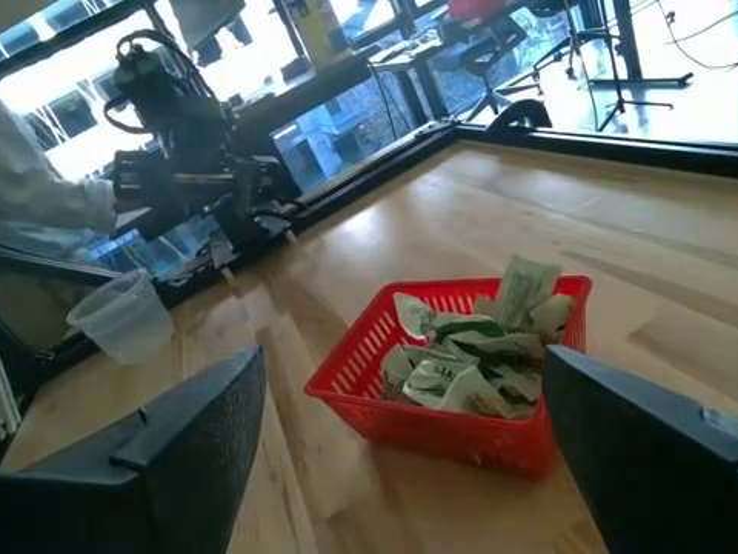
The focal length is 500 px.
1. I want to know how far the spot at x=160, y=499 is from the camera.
The range from the camera to the spot at x=160, y=499 is 6.1 cm.
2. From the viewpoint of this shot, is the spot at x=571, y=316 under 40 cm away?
yes
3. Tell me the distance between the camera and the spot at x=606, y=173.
Along the camera's viewing axis, the spot at x=606, y=173 is 50.1 cm out.
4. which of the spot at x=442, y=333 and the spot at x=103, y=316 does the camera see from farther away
Of the spot at x=442, y=333 and the spot at x=103, y=316, the one with the larger depth is the spot at x=103, y=316.
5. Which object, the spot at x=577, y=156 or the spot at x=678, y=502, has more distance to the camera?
Comparing the spot at x=577, y=156 with the spot at x=678, y=502, the object at greater depth is the spot at x=577, y=156.
